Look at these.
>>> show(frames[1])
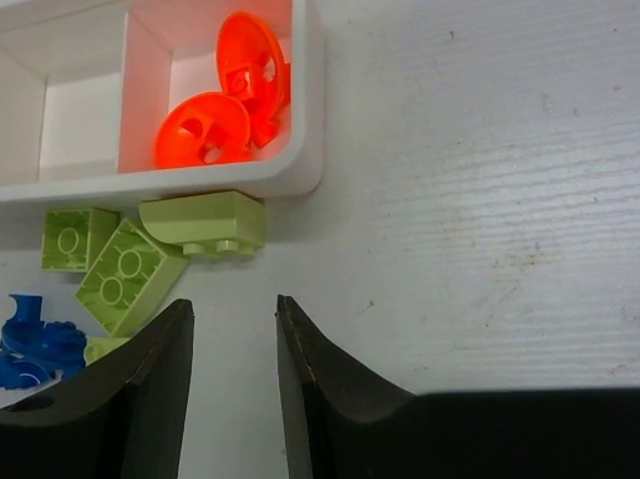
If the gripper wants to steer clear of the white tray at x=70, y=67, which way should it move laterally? Right.
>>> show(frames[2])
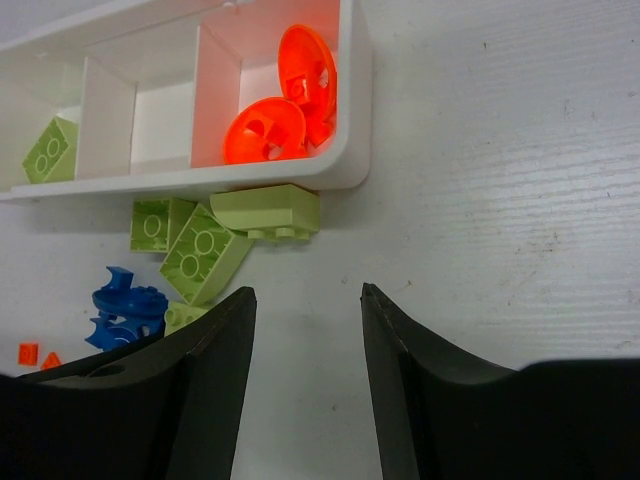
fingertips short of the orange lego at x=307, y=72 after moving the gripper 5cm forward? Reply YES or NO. YES.
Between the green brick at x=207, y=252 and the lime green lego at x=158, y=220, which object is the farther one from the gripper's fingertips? The lime green lego.
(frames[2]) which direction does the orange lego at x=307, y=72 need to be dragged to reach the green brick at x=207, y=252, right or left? Left.
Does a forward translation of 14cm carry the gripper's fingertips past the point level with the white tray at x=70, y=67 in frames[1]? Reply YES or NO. NO.
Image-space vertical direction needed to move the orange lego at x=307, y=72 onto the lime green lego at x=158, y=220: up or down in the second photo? Down.
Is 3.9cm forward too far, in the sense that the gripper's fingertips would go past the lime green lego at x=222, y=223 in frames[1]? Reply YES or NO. NO.
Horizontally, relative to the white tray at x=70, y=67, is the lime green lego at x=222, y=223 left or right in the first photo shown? Right.
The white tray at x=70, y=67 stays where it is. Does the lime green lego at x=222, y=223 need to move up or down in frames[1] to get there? Up.
